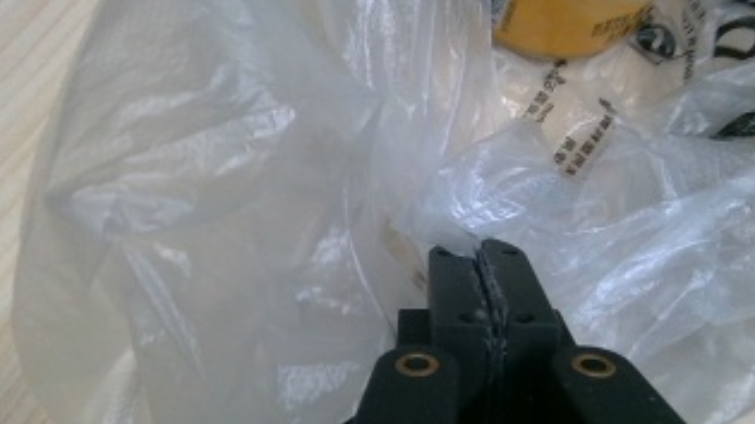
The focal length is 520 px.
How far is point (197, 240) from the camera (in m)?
0.117
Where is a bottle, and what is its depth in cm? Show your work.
Pixel: (569, 5)
Opposite edges: (494, 9), (645, 9)
Size in the image = 645 - 494 = 151 px
Actual size: about 4.0 cm
Depth = focal length * actual size / size in the image = 520 * 4.0 / 151 = 13.8 cm
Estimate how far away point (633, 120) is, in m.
0.131
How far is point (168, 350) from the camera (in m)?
0.106
